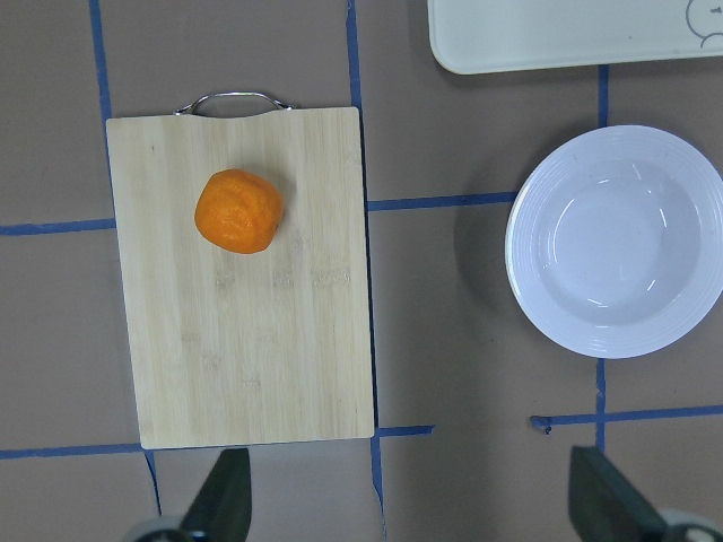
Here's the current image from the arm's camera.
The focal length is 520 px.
Robot self-check: advance 210 millimeters in gripper direction; still short of the plate at <613, 242>? Write 1 for yes and 0 for no. 1
Robot self-check: advance 500 millimeters in gripper direction; still short of the orange? Write 1 for yes and 0 for no. 0
How far sideways must you move the gripper to be aligned with the orange? left by 119 millimeters
Vertically, in the tool's frame, how far is it from the tool tip's line to the orange? up by 79 millimeters
Whether the plate at <613, 242> is to the gripper's right. Write 1 for yes and 0 for no. 1
